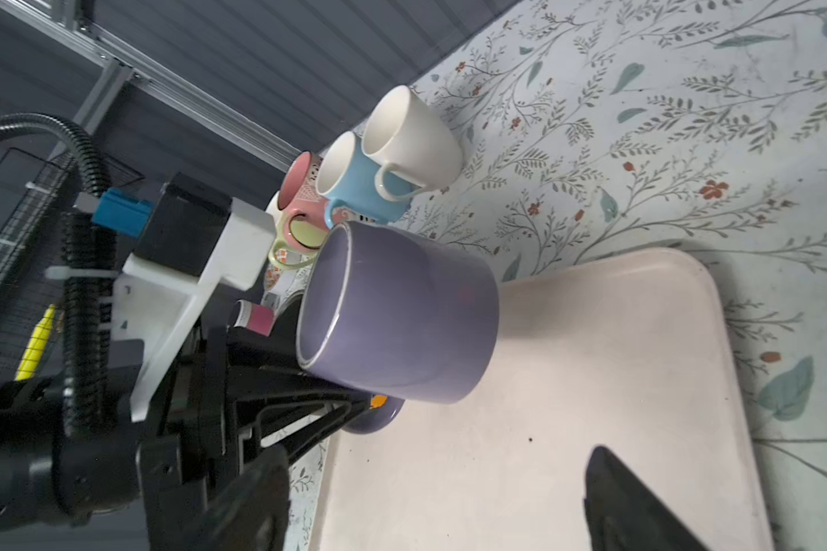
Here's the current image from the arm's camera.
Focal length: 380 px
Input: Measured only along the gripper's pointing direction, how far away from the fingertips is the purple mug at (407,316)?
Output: 8.9 centimeters
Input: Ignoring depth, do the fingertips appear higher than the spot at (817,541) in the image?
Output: yes
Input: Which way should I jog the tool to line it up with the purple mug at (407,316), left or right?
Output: left
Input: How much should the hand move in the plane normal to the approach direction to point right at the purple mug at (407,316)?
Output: 1.2 centimeters to the left and 2.3 centimeters down
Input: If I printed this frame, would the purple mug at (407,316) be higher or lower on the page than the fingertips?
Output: higher
